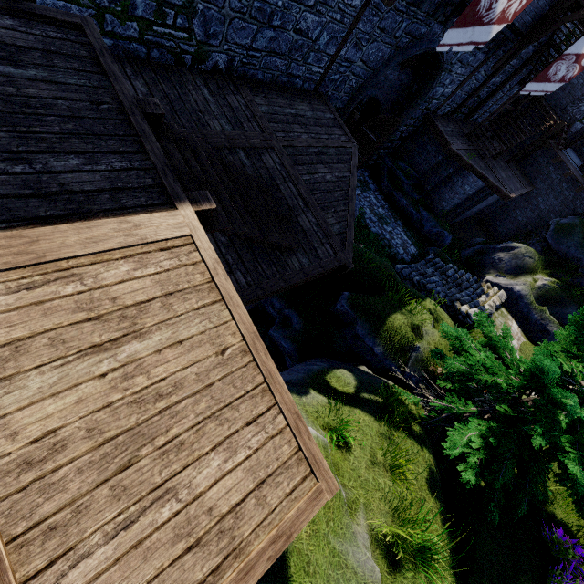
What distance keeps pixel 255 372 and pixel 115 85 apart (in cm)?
360

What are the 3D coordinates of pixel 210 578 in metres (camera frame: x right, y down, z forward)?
(-0.57, 1.98, 2.02)

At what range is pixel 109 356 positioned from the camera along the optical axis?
7.42ft

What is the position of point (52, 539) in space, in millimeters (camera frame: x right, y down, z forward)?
(-1428, 1476, 1740)

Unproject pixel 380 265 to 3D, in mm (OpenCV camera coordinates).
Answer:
(2997, -916, 9938)

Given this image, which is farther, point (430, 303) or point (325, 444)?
point (430, 303)

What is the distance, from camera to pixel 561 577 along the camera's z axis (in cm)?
516

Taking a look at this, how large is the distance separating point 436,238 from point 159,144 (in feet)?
57.7

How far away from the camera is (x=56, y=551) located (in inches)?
68.1

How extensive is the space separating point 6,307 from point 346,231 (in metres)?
7.02

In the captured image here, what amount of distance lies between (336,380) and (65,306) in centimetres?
548

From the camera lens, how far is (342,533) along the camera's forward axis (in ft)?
12.1

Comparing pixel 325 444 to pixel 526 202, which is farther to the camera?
pixel 526 202

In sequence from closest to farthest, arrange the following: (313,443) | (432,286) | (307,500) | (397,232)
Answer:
(307,500) < (313,443) < (432,286) < (397,232)

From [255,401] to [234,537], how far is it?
973 millimetres

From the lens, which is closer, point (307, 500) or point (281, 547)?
point (281, 547)

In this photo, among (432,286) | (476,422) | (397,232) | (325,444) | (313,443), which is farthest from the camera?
(397,232)

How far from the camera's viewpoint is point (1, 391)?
1.89m

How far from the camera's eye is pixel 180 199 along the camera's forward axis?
3.14m

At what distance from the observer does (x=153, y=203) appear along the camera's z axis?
3012 mm

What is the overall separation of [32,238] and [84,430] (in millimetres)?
1532

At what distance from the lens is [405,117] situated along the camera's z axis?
593 inches

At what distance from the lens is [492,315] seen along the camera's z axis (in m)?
13.0
